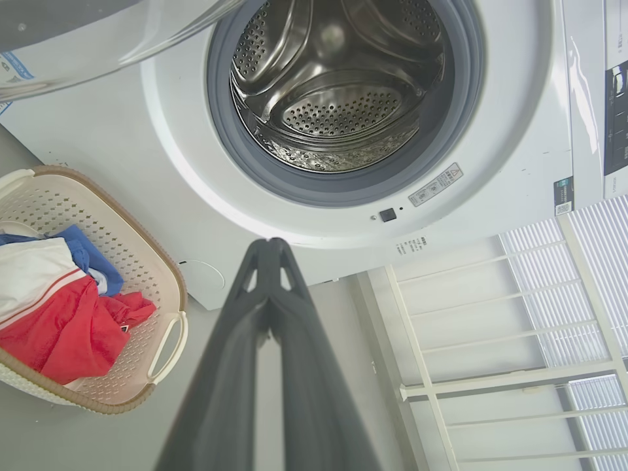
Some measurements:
Is pixel (453,38) or is pixel (203,270) the farther one from the camera?
Pixel (203,270)
I'd like to know the distance between pixel (96,178) and pixel (430,206). Give it in inches. A rough figure will do.
21in
how far behind pixel (199,173), depth-wise, is pixel (493,420) in inches? A rough figure will do.
52in
